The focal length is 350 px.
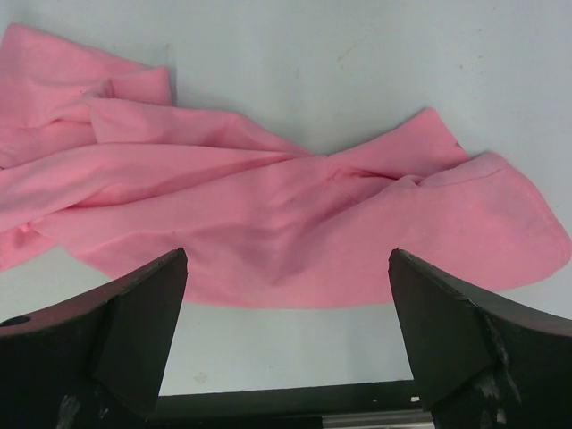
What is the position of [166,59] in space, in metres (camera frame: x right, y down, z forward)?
(-0.111, -0.141, 0.311)

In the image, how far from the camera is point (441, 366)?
0.10m

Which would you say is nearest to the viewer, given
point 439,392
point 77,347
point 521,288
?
point 77,347

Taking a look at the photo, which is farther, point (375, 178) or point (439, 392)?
point (375, 178)

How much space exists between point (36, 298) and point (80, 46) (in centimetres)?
23.7

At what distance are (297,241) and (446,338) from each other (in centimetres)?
20.3

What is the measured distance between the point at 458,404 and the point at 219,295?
0.766ft

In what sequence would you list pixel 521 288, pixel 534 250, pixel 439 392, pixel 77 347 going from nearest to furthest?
pixel 77 347
pixel 439 392
pixel 534 250
pixel 521 288

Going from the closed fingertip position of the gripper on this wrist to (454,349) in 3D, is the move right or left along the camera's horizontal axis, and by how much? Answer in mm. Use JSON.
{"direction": "right", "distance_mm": 44}

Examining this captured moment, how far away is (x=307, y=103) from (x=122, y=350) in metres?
0.26

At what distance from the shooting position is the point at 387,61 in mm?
304

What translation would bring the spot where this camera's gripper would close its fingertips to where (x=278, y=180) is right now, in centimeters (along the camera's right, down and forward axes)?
(-0.8, -4.7, 14.0)

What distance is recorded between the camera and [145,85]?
287mm

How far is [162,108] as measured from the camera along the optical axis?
0.916 ft

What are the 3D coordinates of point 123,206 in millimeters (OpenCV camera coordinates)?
(-138, -9, 289)

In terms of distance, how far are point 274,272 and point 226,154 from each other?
0.342ft

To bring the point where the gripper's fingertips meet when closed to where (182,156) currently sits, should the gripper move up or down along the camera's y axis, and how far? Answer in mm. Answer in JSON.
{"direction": "up", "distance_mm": 65}

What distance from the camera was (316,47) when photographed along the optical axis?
30.5 cm

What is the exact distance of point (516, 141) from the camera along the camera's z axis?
0.30 meters

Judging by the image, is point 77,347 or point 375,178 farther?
point 375,178

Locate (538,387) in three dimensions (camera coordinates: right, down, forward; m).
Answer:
(0.044, 0.030, 0.061)

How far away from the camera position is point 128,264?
1.016ft

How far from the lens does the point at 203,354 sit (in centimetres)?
32.8

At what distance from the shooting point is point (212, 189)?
0.29m

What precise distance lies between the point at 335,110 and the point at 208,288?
190 millimetres

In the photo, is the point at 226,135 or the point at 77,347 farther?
the point at 226,135

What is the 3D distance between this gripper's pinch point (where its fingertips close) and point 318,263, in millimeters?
137
